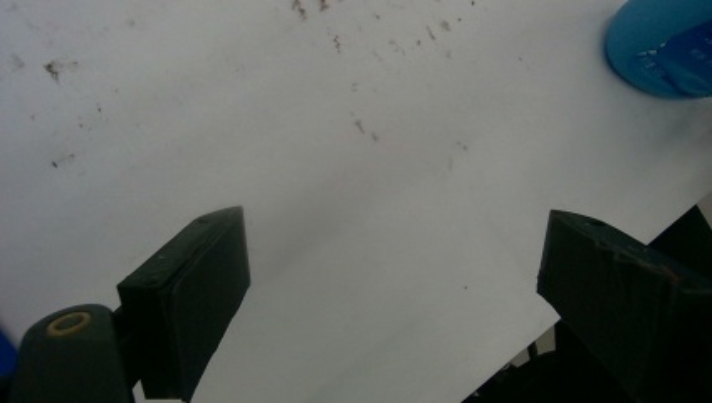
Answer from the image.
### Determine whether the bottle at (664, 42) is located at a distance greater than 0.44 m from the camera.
no

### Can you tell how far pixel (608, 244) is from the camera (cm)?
7.4 cm

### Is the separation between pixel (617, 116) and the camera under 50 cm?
yes

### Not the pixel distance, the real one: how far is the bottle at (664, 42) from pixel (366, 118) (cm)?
16.4 cm

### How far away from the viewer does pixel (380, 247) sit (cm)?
19.7 cm

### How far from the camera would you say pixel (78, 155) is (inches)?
6.5 in

